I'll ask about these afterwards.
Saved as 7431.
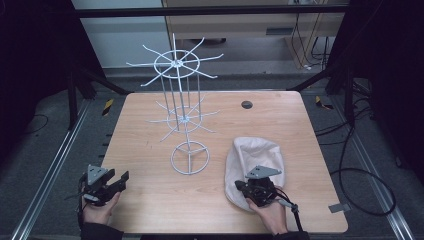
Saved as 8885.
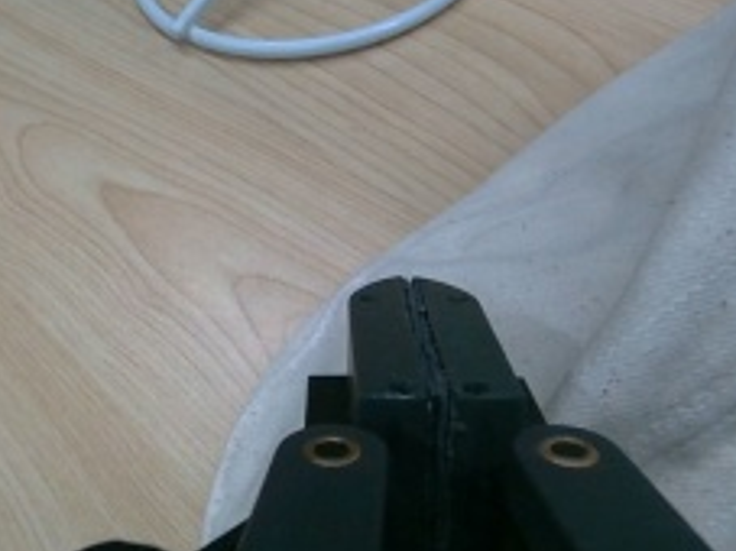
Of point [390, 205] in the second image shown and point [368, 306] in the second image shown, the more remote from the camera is point [390, 205] in the second image shown.
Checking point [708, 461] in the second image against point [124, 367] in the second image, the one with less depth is point [708, 461] in the second image.
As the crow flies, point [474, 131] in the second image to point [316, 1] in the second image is 8.1 centimeters.
